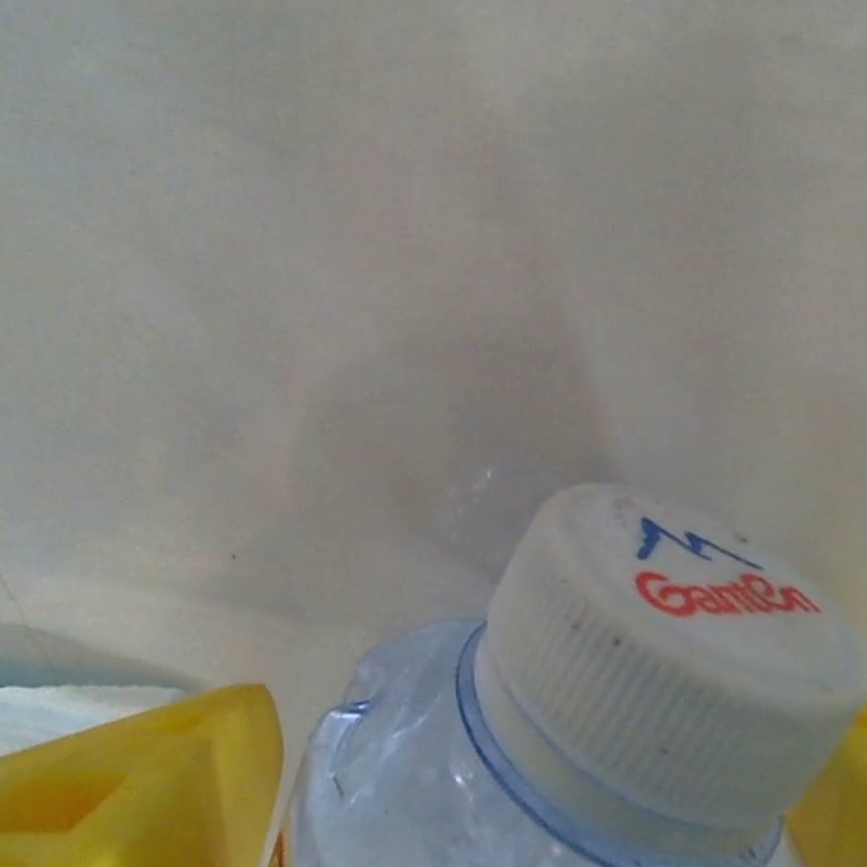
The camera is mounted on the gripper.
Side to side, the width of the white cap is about thirty-two millimetres.
